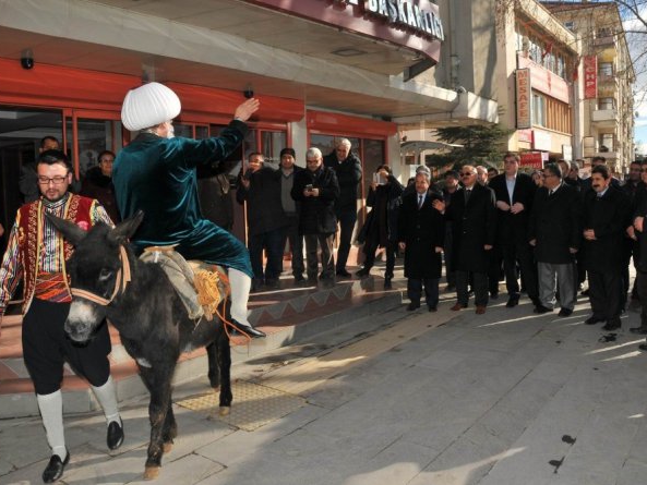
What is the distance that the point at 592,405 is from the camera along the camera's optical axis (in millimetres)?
4880

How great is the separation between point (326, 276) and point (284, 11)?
367 cm

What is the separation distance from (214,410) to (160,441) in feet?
3.92

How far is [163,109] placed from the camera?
3625 millimetres

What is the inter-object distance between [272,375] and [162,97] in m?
3.24

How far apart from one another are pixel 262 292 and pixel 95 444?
4219 millimetres

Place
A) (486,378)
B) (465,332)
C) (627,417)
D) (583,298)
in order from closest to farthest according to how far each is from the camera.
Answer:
1. (627,417)
2. (486,378)
3. (465,332)
4. (583,298)

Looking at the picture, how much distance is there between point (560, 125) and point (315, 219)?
31.0m

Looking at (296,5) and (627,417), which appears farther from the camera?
(296,5)

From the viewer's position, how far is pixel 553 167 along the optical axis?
807cm

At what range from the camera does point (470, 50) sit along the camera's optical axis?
59.0ft

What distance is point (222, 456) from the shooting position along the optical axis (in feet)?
13.4

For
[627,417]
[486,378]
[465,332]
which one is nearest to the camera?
[627,417]

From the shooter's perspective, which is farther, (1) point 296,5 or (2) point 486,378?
(1) point 296,5

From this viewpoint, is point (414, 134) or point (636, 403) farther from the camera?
point (414, 134)

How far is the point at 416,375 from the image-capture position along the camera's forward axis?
19.0 ft

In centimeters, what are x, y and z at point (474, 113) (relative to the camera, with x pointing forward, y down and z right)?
(1517, -331, 387)

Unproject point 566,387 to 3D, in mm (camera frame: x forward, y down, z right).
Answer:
(5349, 1317, 2208)

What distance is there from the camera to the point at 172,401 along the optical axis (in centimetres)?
519

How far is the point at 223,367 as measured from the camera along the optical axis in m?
4.75

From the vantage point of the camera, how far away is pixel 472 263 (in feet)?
27.5

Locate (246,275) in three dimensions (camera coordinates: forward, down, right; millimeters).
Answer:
(4332, 239, -565)

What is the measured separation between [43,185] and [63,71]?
16.1 ft
